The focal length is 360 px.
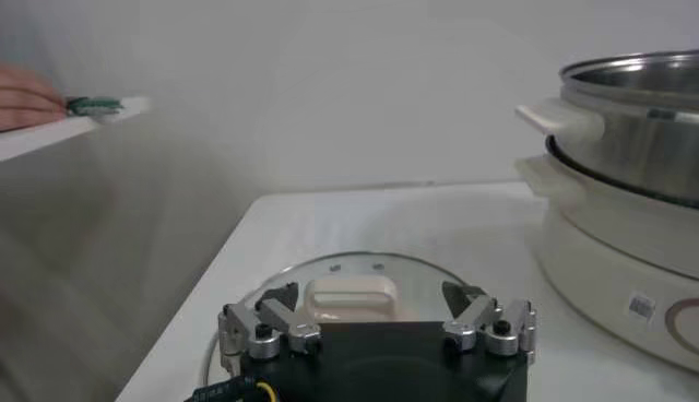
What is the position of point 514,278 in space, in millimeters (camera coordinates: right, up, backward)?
(187, -85, -411)

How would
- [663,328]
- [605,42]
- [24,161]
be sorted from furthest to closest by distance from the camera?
[24,161], [605,42], [663,328]

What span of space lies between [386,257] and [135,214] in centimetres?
55.6

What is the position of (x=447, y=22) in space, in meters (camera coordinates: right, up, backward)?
(0.142, 0.274, -0.537)

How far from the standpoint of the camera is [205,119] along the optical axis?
632mm

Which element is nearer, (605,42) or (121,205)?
(605,42)

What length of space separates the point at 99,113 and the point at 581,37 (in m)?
0.675

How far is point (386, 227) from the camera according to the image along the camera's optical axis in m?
0.538

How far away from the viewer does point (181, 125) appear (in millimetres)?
639

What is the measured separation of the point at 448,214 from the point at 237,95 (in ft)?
1.320

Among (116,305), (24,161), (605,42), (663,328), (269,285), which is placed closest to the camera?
(663,328)

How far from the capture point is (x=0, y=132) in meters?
0.363

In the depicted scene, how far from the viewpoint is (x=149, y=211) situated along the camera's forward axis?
0.722 metres

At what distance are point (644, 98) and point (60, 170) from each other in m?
0.891

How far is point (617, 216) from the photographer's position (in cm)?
28.6

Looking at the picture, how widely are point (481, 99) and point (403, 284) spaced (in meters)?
0.349

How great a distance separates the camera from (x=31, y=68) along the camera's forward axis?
0.608m

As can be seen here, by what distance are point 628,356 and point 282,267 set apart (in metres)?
0.374

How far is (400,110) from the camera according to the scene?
0.603 meters

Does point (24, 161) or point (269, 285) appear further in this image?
point (24, 161)

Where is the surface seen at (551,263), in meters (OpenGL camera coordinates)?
(0.214, -0.064, -0.385)

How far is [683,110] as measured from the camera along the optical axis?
228 mm
